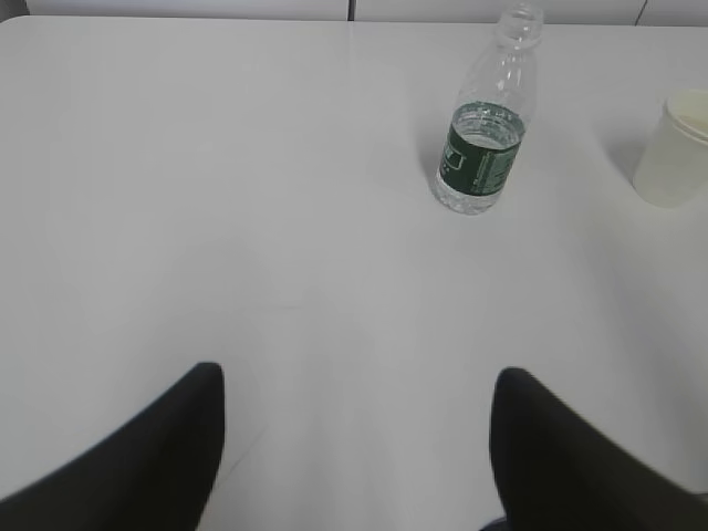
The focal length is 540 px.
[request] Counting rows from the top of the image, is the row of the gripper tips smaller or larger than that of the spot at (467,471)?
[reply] smaller
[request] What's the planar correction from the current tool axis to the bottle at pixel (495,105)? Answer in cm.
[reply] right by 9.6 centimetres; up by 3.2 centimetres
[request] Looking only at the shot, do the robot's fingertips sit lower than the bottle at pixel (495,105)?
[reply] yes
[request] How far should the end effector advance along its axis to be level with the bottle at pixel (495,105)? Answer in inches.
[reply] 12.2 inches
